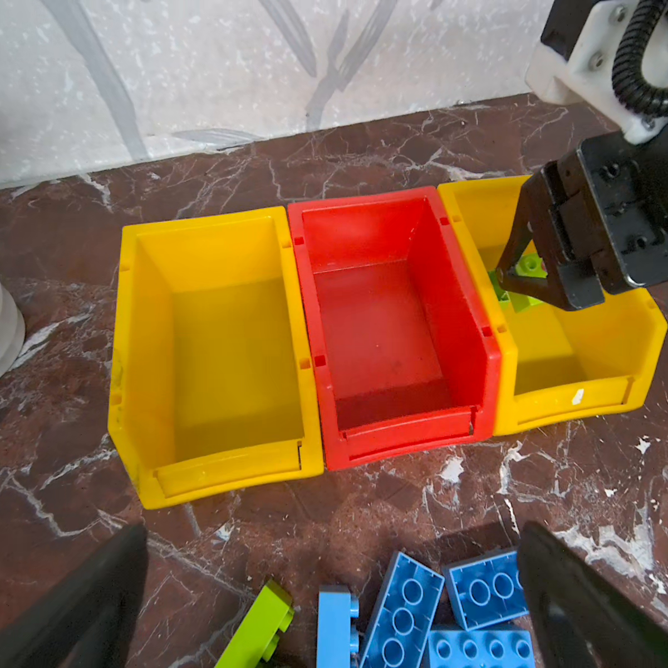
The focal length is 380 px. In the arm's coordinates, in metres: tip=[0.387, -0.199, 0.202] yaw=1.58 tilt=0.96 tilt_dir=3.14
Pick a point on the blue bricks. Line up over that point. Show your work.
Blue bricks: pixel (403, 613)
Where the gripper would land: (322, 548)
Error right in the picture ≈ 0.052 m
Error up in the picture ≈ -0.034 m
Picture right, in the arm's axes = (cos(yaw), sin(yaw)) = (cos(1.58), sin(1.58)) = (-0.009, 1.000)
Picture up, in the arm's axes = (-sin(yaw), cos(yaw)) = (-1.000, -0.009)
Move = error right × picture right + error up × picture up = 0.052 × (-0.009, 1.000) + (-0.034) × (-1.000, -0.009) = (0.034, 0.052) m
Goal = tip + move = (0.387, -0.199) + (0.034, 0.052) = (0.421, -0.147) m
Length of the move = √(0.034² + 0.052²) = 0.062 m
Lined up to begin with (within 0.02 m)? 0.062 ≥ 0.02, so no
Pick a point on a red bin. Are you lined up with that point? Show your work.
Red bin: pixel (490, 358)
Where the gripper would land: (322, 548)
Error right in the picture ≈ 0.106 m
Error up in the picture ≈ 0.099 m
Picture right, in the arm's axes = (cos(yaw), sin(yaw)) = (cos(1.58), sin(1.58)) = (-0.009, 1.000)
Picture up, in the arm's axes = (-sin(yaw), cos(yaw)) = (-1.000, -0.009)
Move = error right × picture right + error up × picture up = 0.106 × (-0.009, 1.000) + 0.099 × (-1.000, -0.009) = (-0.100, 0.105) m
Goal = tip + move = (0.387, -0.199) + (-0.100, 0.105) = (0.287, -0.094) m
Length of the move = √((-0.100)² + 0.105²) = 0.145 m
Lined up (within 0.02 m)? 0.145 ≥ 0.02, so no
